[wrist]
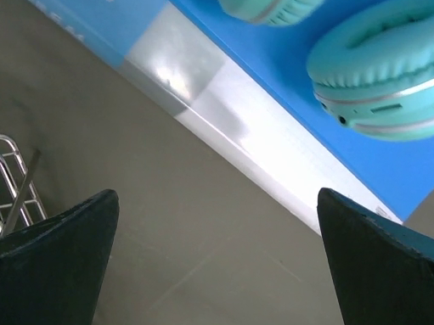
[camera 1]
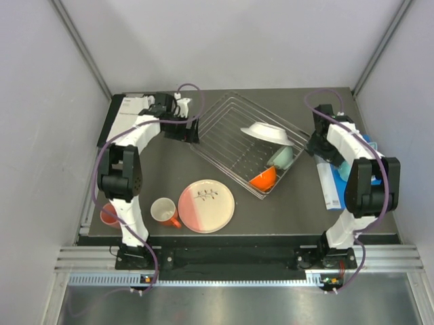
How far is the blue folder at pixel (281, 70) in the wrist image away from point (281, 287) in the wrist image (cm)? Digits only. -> 18.3
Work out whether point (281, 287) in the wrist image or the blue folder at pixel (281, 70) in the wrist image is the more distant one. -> point (281, 287) in the wrist image
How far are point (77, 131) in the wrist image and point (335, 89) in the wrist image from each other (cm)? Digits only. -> 14.5
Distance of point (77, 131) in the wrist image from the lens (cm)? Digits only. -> 19.7
